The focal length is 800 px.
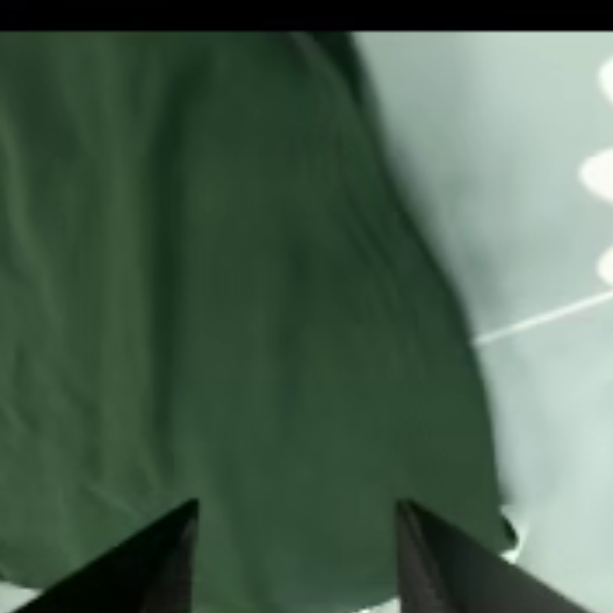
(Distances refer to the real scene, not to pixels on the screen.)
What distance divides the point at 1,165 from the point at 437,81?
5.66 inches

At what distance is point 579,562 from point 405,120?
12.9cm

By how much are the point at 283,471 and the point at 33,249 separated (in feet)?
0.366

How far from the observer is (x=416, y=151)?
0.207 metres

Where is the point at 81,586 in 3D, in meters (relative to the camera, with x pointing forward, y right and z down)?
(0.136, -0.039, 0.049)

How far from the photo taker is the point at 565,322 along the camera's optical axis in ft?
0.652

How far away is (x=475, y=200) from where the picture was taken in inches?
7.94

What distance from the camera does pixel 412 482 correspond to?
0.774 feet

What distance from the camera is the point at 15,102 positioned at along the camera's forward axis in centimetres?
25.0

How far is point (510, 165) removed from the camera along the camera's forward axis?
194 millimetres

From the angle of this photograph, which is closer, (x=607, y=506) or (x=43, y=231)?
(x=607, y=506)

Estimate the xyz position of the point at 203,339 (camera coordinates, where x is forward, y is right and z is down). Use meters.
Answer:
(0.246, -0.032, 0.010)

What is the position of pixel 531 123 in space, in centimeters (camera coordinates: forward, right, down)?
(18.8, 5.1, -4.2)

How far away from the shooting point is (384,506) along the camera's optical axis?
0.795 feet

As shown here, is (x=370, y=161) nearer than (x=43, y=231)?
Yes

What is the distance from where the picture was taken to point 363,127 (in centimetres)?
21.2

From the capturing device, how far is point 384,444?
0.235m

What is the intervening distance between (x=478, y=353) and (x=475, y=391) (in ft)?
0.038

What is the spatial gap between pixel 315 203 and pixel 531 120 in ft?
0.201

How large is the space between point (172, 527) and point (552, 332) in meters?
0.105
